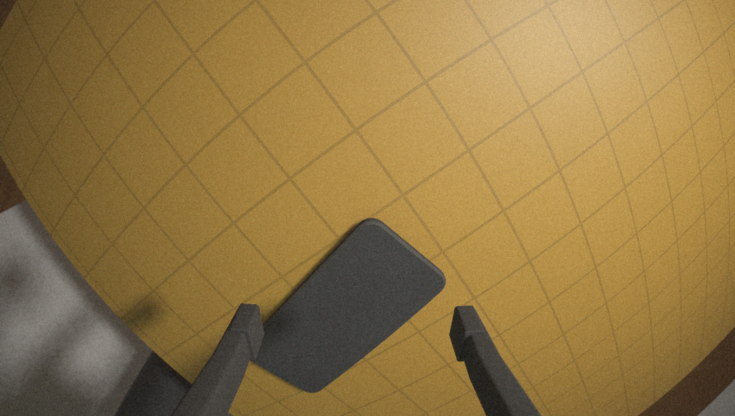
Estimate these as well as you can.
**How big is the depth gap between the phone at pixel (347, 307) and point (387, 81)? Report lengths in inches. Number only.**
1.7

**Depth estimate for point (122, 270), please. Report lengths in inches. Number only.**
9.0

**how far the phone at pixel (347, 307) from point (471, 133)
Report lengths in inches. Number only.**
5.6

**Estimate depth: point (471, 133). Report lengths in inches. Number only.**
8.0

